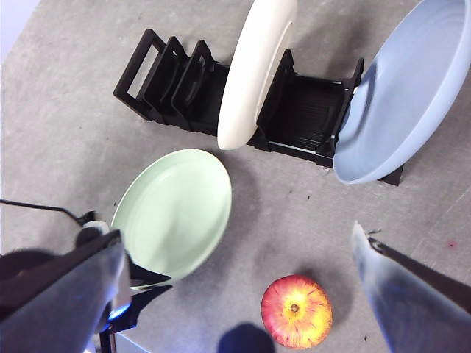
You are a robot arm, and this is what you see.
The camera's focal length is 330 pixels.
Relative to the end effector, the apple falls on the right.
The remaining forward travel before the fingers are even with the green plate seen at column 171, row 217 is 31.0 cm.
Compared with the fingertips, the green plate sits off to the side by 10.1 cm left.
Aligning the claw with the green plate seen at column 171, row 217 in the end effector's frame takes 10.1 cm left and 15.8 cm down.
